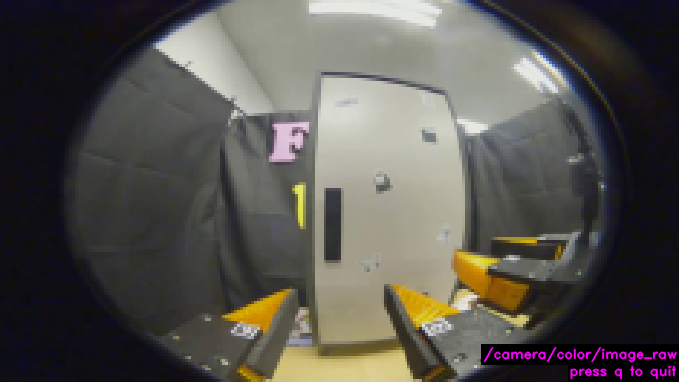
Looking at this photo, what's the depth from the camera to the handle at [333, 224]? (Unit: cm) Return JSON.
{"estimate_cm": 36.2}
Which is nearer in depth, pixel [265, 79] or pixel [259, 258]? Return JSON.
{"estimate": "pixel [259, 258]"}
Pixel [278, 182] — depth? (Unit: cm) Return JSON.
{"estimate_cm": 103.5}
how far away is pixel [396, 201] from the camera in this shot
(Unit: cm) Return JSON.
{"estimate_cm": 37.7}
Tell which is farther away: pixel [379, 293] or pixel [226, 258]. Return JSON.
{"estimate": "pixel [226, 258]"}
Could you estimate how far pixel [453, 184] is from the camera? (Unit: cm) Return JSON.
{"estimate_cm": 39.0}
